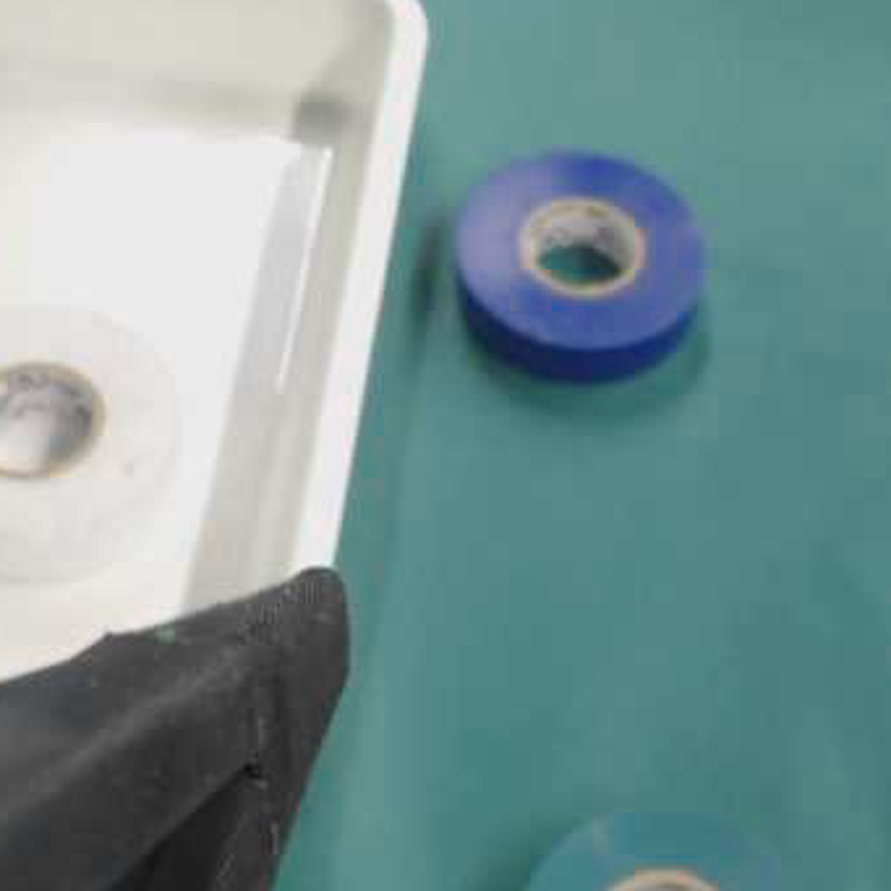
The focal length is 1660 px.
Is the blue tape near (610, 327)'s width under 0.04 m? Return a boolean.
False
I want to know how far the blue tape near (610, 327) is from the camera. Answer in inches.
18.8 in
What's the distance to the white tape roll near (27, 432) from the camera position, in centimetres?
45.2 cm
